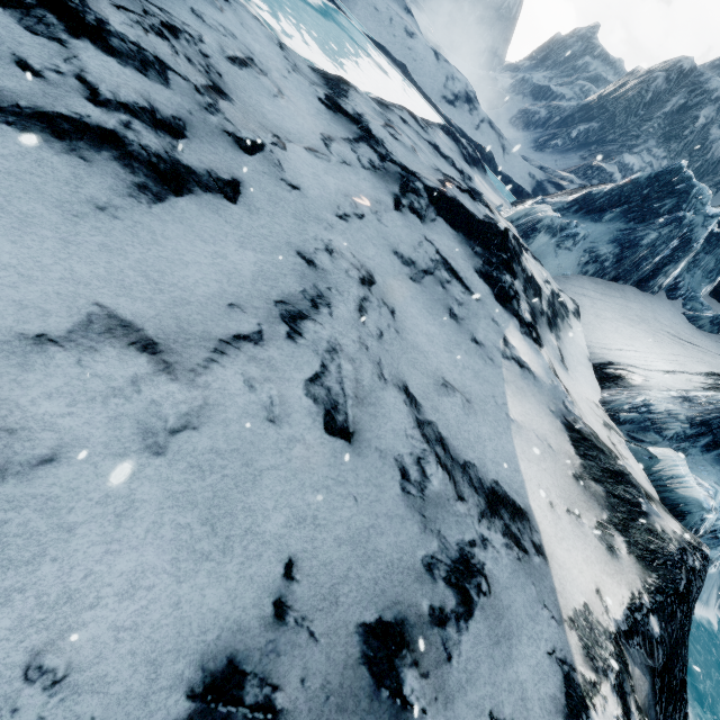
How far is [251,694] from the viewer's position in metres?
2.42

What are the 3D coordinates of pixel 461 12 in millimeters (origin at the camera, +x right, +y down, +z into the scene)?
(20274, -69111, 71688)

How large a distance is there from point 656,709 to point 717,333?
2076 cm

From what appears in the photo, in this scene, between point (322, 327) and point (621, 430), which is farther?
point (621, 430)

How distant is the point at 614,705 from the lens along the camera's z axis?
150 inches

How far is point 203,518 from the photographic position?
289 cm

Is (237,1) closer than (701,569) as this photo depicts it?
No

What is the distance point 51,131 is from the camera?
13.0 ft

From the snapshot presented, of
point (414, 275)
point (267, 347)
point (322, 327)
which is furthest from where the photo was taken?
point (414, 275)

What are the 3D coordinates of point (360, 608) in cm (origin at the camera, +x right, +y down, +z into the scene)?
(0, 215, 312)

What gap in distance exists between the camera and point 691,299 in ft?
66.2

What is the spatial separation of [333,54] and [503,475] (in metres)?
22.1

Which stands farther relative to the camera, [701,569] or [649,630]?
[701,569]

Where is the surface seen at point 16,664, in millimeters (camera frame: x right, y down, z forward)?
(-1900, 1682, 1990)

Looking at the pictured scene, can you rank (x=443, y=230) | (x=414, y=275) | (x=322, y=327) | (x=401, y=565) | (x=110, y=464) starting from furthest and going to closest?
1. (x=443, y=230)
2. (x=414, y=275)
3. (x=322, y=327)
4. (x=401, y=565)
5. (x=110, y=464)

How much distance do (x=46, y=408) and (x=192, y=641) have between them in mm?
1948

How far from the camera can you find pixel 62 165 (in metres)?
3.89

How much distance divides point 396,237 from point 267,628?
769 cm

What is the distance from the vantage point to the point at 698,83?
49.6 meters

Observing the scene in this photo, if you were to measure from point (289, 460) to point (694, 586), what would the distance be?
770 centimetres

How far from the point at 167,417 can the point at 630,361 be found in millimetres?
17004

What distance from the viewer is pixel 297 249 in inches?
230

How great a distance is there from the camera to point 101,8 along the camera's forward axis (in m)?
5.14
